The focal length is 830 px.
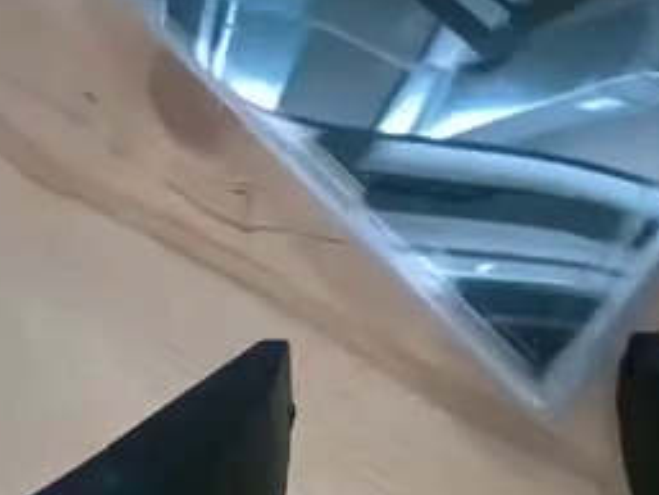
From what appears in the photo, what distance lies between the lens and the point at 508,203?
10.9 centimetres

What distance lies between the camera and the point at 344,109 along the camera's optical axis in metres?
0.127

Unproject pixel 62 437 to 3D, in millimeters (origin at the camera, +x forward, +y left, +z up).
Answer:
(187, 58, -42)

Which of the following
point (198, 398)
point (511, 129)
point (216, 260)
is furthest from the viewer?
point (216, 260)

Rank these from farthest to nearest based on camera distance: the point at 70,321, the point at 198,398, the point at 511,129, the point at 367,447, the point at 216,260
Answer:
the point at 70,321 → the point at 216,260 → the point at 367,447 → the point at 511,129 → the point at 198,398

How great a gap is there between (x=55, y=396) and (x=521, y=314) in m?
0.120

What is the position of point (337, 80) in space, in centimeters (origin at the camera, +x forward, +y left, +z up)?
(12.7, -0.1, 2.6)

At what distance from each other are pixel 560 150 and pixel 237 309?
0.224 feet

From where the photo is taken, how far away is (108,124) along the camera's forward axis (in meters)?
0.170

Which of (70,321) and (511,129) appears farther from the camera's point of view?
(70,321)

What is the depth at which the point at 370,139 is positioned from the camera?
0.124 m

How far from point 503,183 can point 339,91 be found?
0.032 metres

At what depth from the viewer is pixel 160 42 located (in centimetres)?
15.6

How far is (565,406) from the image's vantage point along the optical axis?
0.108 m

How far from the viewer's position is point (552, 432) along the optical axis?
11.0 cm

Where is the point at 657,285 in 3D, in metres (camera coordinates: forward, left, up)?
(0.098, -0.040, -0.005)

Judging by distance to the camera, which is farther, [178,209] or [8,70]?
[8,70]

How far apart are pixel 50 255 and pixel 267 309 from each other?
0.221 feet

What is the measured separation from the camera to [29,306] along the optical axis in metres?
0.194

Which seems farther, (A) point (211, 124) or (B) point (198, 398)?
(A) point (211, 124)

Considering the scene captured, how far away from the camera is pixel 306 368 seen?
0.139 m

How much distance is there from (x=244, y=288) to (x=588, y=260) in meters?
0.065
